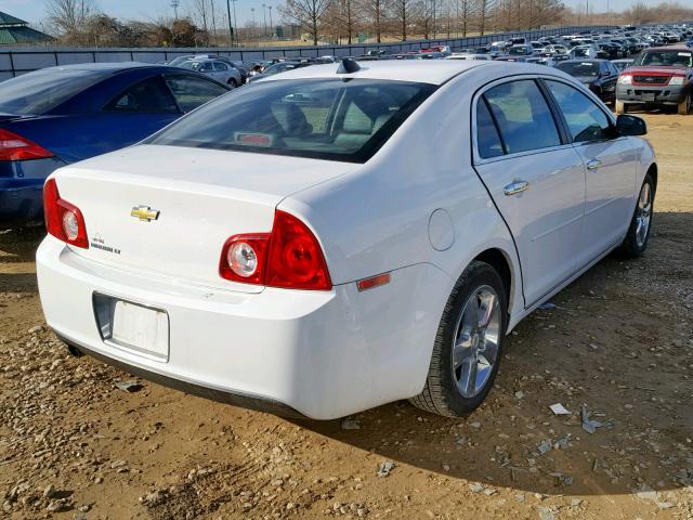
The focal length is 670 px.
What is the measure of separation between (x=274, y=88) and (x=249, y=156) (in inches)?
35.3

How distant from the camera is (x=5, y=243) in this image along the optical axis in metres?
6.04

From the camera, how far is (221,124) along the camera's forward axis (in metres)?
3.34

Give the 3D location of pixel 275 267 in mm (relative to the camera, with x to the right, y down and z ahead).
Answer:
(-246, 24, 2318)

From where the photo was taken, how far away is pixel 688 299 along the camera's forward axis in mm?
4609

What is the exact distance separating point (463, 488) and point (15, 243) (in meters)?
4.95

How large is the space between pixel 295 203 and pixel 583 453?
1.66 metres

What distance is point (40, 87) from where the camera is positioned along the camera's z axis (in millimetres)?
5742

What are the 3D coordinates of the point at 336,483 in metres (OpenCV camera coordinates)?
(-0.04, 0.89, 2.65)

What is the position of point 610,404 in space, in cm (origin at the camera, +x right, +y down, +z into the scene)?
(128, 70, 325)

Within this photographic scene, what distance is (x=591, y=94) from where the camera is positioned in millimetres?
4625

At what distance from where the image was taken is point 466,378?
3.06 m

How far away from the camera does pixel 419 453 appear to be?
2.86 metres

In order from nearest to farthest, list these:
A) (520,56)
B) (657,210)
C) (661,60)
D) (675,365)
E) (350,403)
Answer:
1. (350,403)
2. (675,365)
3. (657,210)
4. (661,60)
5. (520,56)

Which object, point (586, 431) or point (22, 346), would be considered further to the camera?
point (22, 346)

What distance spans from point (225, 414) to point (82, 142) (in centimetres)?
310

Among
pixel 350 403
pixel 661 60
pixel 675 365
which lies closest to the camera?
pixel 350 403

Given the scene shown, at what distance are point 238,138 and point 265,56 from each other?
47542mm

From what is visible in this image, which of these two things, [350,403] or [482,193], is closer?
[350,403]

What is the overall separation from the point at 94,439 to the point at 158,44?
64.8 meters

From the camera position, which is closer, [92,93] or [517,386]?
[517,386]

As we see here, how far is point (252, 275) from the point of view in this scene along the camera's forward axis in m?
2.36

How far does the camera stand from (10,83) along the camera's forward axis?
6145 mm
